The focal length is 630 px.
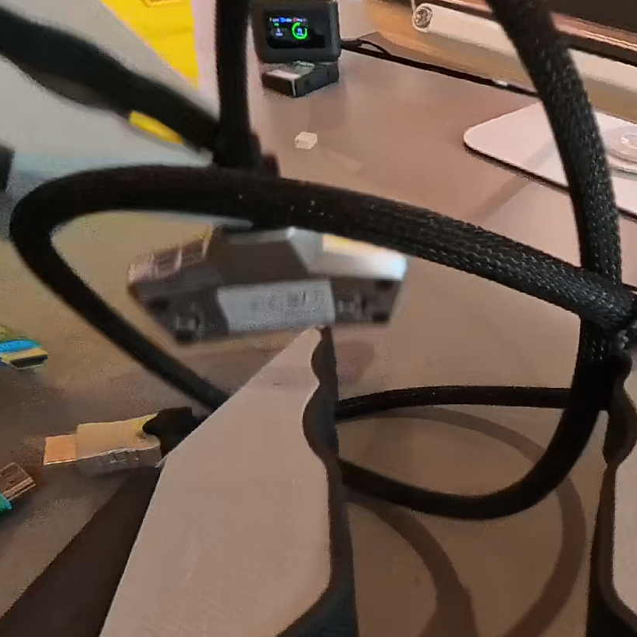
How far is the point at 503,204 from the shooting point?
0.39 metres

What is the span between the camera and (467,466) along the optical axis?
0.731 ft

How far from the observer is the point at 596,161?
9.8 centimetres

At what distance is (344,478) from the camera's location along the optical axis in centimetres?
21.5

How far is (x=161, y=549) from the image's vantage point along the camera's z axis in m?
0.08

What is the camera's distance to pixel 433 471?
22.3 centimetres

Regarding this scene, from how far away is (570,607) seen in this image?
172 millimetres

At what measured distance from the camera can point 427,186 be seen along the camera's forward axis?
0.41 metres
